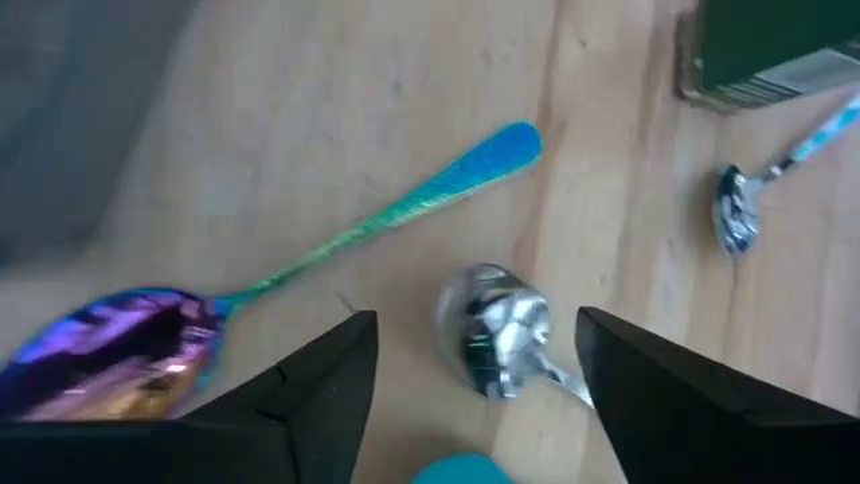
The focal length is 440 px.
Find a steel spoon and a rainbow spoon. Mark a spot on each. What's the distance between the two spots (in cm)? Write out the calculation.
Steel spoon: pixel (500, 334), depth ≈ 13.0 cm
Rainbow spoon: pixel (280, 277), depth ≈ 13.2 cm
Difference across the image ≈ 6.9 cm
Depth difference = 13.2 − 13.0 = 0.2 cm
Straight-line distance = √(difference across the image² + depth difference²) = √(6.9² + 0.2²) = 6.9 cm
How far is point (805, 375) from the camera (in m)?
0.216
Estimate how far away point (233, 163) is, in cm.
12.8
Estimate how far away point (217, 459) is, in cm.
4.3
